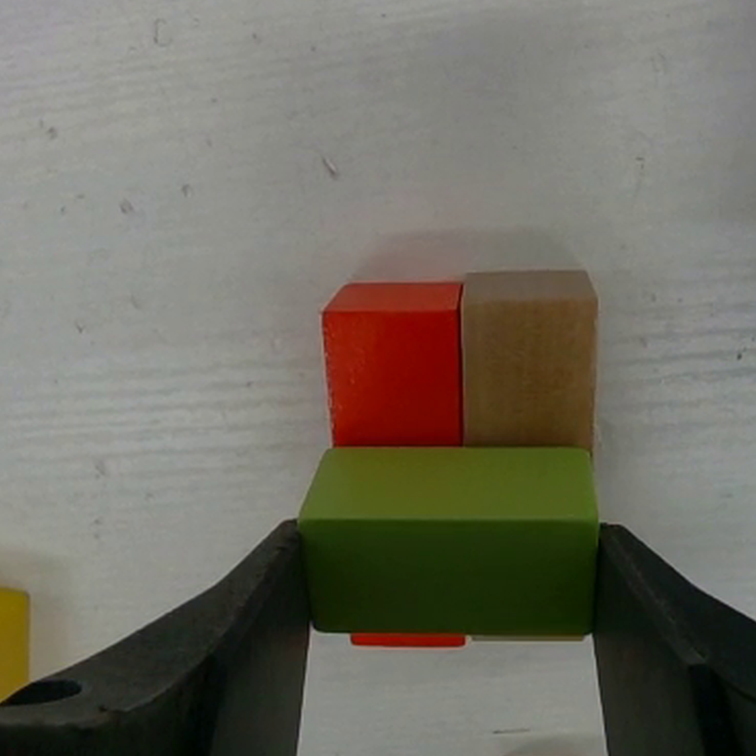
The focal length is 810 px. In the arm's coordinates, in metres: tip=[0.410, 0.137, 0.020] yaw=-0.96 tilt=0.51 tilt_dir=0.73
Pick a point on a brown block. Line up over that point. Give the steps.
Brown block: pixel (529, 359)
Going straight down, the gripper lands at: (459, 525)
Gap right in the picture ≈ 0.012 m
Gap up in the picture ≈ 0.028 m
Picture right, in the arm's axes = (cos(yaw), sin(yaw)) = (cos(-0.96), sin(-0.96)) = (0.574, -0.819)
Picture up, in the arm's axes = (-sin(yaw), cos(yaw)) = (0.819, 0.574)
Move = gap right × picture right + gap up × picture up = 0.012 × (0.574, -0.819) + 0.028 × (0.819, 0.574) = (0.030, 0.006) m
Goal = tip + move = (0.410, 0.137) + (0.030, 0.006) = (0.440, 0.143) m
Length of the move = √(0.030² + 0.006²) = 0.031 m
Lined up already (within 0.02 m)? 0.031 ≥ 0.02, so no
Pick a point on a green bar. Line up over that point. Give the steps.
Green bar: pixel (449, 539)
Going straight down, the gripper lands at: (459, 525)
Gap right in the picture ≈ -0.001 m
Gap up in the picture ≈ 0.004 m
Picture right, in the arm's axes = (cos(yaw), sin(yaw)) = (cos(-0.96), sin(-0.96)) = (0.574, -0.819)
Picture up, in the arm's axes = (-sin(yaw), cos(yaw)) = (0.819, 0.574)
Move = gap right × picture right + gap up × picture up = -0.001 × (0.574, -0.819) + 0.004 × (0.819, 0.574) = (0.003, 0.003) m
Goal = tip + move = (0.410, 0.137) + (0.003, 0.003) = (0.413, 0.140) m
Length of the move = √(0.003² + 0.003²) = 0.004 m
Lined up already (within 0.02 m)? 0.004 < 0.02, so yes
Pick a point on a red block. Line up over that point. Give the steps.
Red block: pixel (394, 363)
Going straight down, the gripper lands at: (459, 525)
Gap right in the picture ≈ -0.013 m
Gap up in the picture ≈ 0.027 m
Picture right, in the arm's axes = (cos(yaw), sin(yaw)) = (cos(-0.96), sin(-0.96)) = (0.574, -0.819)
Picture up, in the arm's axes = (-sin(yaw), cos(yaw)) = (0.819, 0.574)
Move = gap right × picture right + gap up × picture up = -0.013 × (0.574, -0.819) + 0.027 × (0.819, 0.574) = (0.015, 0.026) m
Goal = tip + move = (0.410, 0.137) + (0.015, 0.026) = (0.425, 0.163) m
Length of the move = √(0.015² + 0.026²) = 0.030 m
Lined up already (within 0.02 m)? 0.030 ≥ 0.02, so no
